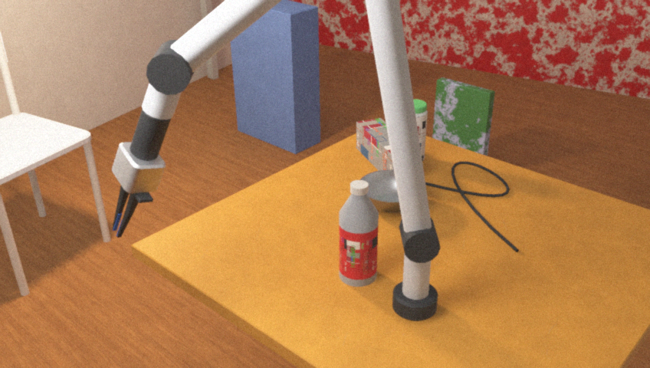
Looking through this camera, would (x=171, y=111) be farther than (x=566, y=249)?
No

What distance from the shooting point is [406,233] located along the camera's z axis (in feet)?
3.299

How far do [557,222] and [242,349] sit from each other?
3.651 feet

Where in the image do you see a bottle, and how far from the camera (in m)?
(358,238), 1.096 m

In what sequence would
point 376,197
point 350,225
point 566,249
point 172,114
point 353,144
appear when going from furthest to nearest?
1. point 353,144
2. point 376,197
3. point 566,249
4. point 350,225
5. point 172,114

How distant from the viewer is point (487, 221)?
131.2cm

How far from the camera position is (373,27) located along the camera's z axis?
84.9 cm

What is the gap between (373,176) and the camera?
141.8cm

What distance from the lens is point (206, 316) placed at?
7.146ft

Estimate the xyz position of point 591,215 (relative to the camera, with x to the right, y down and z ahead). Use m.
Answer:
(0.545, 0.065, 1.340)

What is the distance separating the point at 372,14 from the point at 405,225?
33.1 cm

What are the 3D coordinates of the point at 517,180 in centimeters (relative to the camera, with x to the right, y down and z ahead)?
(43.2, -0.8, 147.4)

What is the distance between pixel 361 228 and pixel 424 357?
0.756ft

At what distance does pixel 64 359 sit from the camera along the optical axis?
6.591ft

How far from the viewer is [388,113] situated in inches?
35.76

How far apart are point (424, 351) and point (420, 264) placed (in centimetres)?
13.2

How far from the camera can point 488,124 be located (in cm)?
288.3

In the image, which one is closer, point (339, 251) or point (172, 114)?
point (172, 114)
